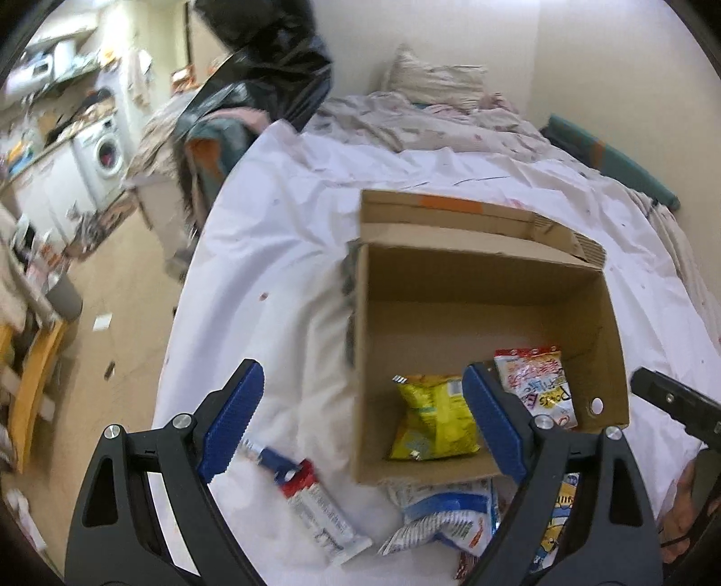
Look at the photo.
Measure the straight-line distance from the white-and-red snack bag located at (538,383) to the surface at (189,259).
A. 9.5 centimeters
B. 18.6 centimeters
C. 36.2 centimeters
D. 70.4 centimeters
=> D.
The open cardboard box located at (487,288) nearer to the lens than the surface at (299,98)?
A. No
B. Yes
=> B.
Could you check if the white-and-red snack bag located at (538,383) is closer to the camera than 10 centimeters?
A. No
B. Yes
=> A.
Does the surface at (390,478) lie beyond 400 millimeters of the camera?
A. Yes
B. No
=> B.
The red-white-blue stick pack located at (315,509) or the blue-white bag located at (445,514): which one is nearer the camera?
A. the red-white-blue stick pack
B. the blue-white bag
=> B.
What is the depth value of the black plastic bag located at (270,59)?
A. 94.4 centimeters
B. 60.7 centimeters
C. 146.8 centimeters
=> B.
